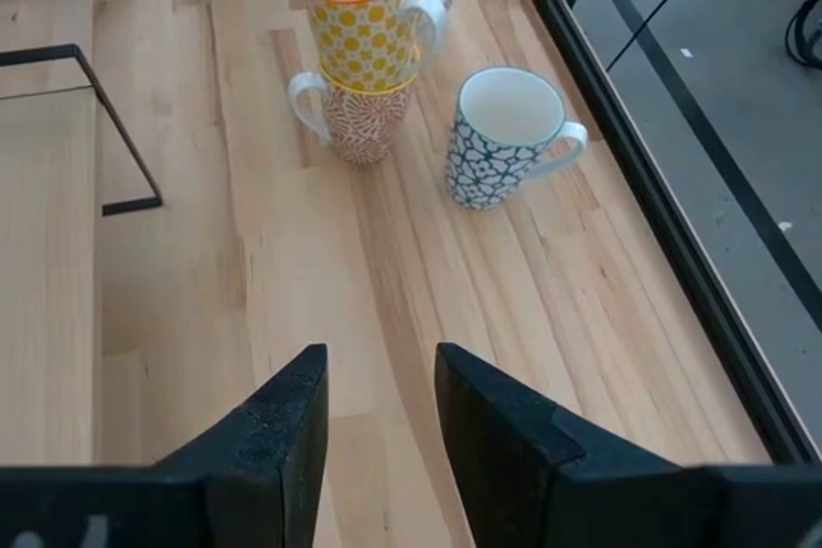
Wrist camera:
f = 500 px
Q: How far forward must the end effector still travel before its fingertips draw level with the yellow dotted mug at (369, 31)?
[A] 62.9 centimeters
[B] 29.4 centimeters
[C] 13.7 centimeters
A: B
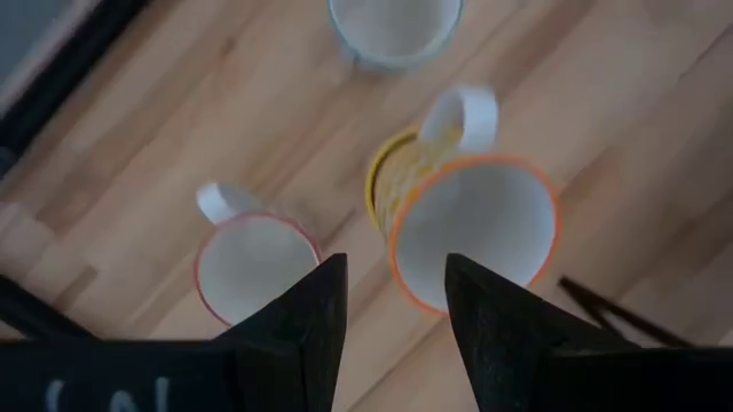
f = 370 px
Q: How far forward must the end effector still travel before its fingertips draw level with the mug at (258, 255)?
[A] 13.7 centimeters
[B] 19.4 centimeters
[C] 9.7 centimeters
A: A
